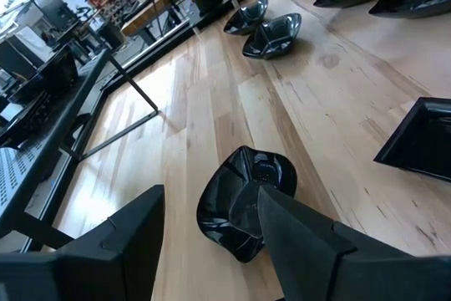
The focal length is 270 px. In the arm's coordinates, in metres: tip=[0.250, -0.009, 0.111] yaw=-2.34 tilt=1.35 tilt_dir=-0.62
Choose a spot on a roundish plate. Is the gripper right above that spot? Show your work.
Roundish plate: at (248, 201)
Spot straight below the gripper: below the image
Offset right in the image ≈ -0.015 m
Offset up in the image ≈ 0.079 m
Image right, in the arm's axes = (cos(yaw), sin(yaw)) = (cos(-2.34), sin(-2.34)) = (-0.696, -0.718)
Image up, in the arm's axes = (-sin(yaw), cos(yaw)) = (0.718, -0.696)
Move = offset right × image right + offset up × image up = -0.015 × (-0.696, -0.718) + 0.079 × (0.718, -0.696) = (0.067, -0.044) m
New position = tip + move = (0.250, -0.009) + (0.067, -0.044) = (0.317, -0.053) m
Length of the move = √(0.067² + (-0.044)²) = 0.080 m
Lined up (within 0.02 m)? 0.080 ≥ 0.02, so no
